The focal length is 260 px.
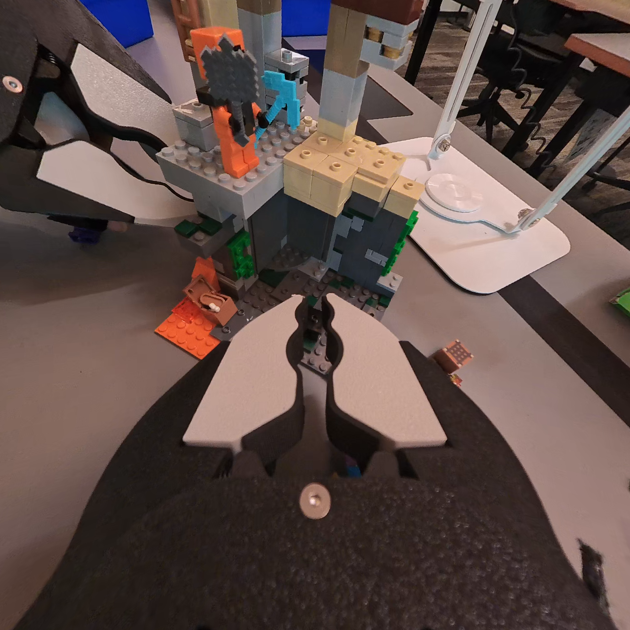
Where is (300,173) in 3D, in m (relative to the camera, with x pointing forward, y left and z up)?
(0.128, 0.007, 0.068)

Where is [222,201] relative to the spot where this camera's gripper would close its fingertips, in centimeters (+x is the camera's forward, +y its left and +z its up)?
(-2.3, 4.2, 4.4)

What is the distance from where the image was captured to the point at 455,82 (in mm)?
260

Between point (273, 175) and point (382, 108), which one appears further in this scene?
point (382, 108)

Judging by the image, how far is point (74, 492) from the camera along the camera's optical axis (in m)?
0.131

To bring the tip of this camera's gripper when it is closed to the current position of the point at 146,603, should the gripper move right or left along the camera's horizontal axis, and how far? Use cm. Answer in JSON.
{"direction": "left", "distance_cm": 2.5}

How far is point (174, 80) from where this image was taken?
0.364 meters

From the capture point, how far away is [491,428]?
0.067 meters

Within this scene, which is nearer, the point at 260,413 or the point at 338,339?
the point at 260,413

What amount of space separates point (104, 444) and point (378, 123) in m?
0.454

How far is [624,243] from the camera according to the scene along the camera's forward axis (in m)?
1.473

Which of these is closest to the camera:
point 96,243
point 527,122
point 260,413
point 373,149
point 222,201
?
point 260,413

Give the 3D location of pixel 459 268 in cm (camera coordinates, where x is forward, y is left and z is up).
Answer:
(23.6, -12.9, 4.1)

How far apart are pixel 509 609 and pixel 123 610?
55mm

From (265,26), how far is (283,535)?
0.609 ft

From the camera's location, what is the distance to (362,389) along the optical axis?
77 millimetres

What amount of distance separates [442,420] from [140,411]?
16.0 centimetres

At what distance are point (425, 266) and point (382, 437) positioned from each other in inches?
8.12

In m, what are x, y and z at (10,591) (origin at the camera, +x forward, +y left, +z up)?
(0.112, 0.129, -0.117)

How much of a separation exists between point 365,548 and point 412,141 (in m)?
0.420

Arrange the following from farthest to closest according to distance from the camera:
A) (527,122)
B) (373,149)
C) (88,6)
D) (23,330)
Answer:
1. (527,122)
2. (88,6)
3. (23,330)
4. (373,149)

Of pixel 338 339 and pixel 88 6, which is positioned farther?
pixel 88 6

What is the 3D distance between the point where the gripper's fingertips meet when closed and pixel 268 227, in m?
0.061

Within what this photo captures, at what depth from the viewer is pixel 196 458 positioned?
0.060m

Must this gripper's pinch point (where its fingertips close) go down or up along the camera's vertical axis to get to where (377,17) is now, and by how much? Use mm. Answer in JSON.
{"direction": "up", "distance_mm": 104}

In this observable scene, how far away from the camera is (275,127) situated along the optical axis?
0.139 m

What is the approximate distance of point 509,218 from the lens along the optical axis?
28.2 centimetres
